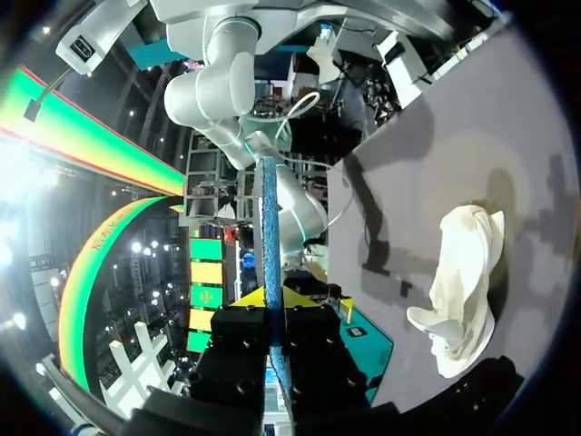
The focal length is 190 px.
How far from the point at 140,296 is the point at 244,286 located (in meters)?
3.736

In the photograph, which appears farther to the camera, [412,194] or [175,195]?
[175,195]

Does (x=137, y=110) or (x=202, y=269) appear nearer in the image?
(x=137, y=110)

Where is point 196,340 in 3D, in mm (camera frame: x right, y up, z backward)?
(-3267, -4607, -5590)

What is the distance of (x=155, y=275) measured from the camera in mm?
5191

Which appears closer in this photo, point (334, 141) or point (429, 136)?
point (429, 136)

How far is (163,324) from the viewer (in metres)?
5.016

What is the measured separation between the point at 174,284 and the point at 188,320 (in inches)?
59.24

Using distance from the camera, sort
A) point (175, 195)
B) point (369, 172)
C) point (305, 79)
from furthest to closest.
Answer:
point (175, 195) > point (305, 79) > point (369, 172)

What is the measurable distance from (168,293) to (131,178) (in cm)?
434.5

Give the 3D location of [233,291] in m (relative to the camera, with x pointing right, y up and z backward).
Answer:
(-1.883, -2.783, -6.719)

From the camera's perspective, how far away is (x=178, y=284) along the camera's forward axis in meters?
6.410

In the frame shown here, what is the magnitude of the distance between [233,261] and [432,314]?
23.235ft

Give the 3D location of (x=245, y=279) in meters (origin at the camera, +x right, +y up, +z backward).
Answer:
(-1.375, -2.236, -6.604)

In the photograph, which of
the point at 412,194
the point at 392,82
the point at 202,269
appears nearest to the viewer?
the point at 412,194

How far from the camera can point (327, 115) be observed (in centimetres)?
260.9

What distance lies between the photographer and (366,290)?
57.4 cm

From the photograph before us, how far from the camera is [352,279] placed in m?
0.689

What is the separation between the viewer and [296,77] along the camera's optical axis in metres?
3.688

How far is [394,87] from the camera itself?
1.072 meters

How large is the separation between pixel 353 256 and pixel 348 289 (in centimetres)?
14.6

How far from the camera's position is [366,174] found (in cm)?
60.0

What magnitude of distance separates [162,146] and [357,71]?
6102mm
